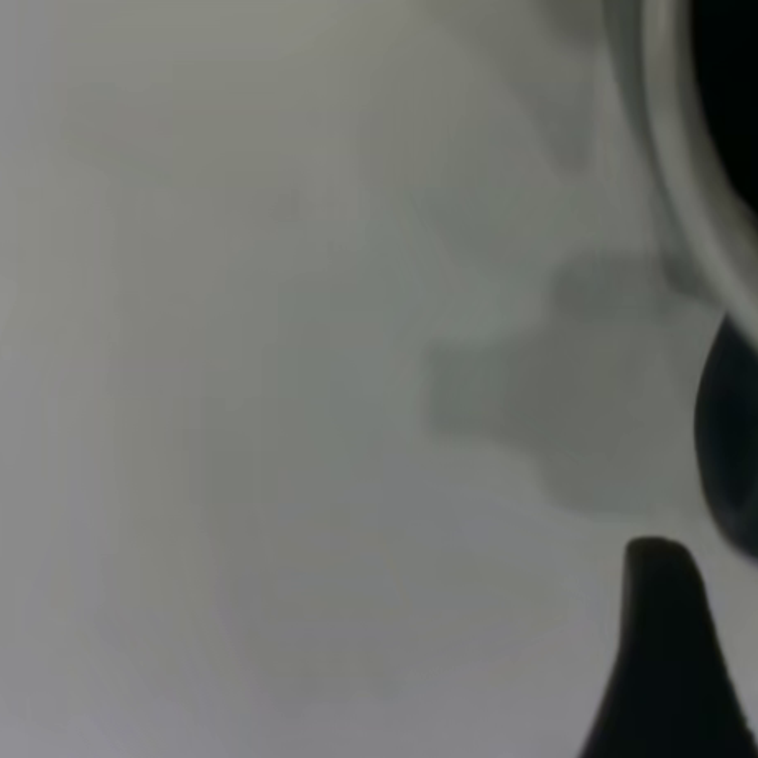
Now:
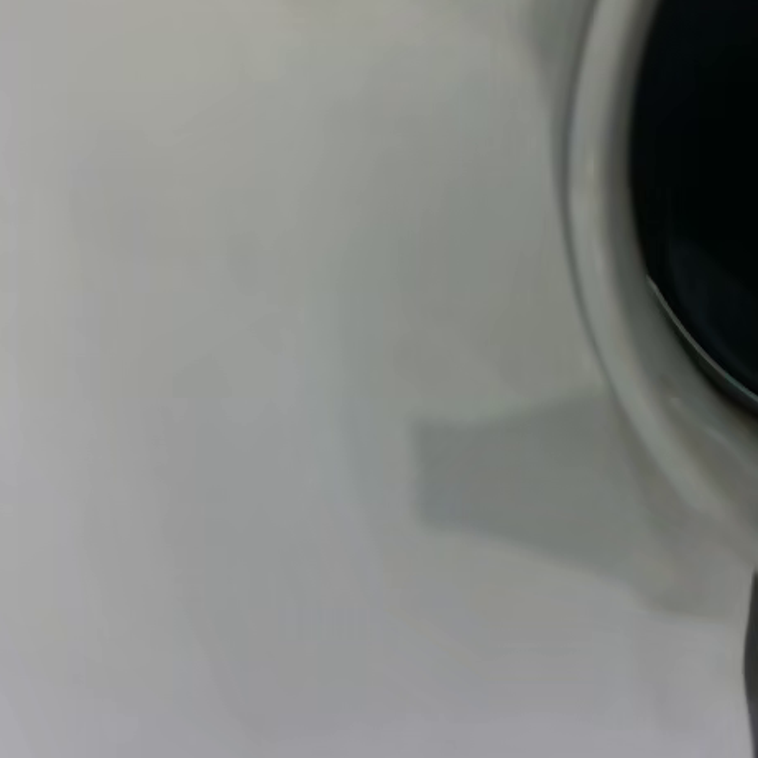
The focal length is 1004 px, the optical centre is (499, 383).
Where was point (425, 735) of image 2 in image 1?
out of view
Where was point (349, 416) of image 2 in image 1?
out of view
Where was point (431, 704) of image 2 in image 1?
out of view
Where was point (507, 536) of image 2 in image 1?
out of view
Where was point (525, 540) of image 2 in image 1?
out of view
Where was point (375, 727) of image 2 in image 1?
out of view
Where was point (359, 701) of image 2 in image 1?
out of view
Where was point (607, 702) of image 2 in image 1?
out of view
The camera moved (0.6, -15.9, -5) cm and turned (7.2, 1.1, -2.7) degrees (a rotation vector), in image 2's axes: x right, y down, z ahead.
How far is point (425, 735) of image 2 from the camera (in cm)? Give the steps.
In image 1: out of view, so can't triangulate
Depth ≈ 21.9 cm
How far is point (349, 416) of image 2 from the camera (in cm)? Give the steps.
In image 1: out of view, so can't triangulate
Depth ≈ 19.5 cm
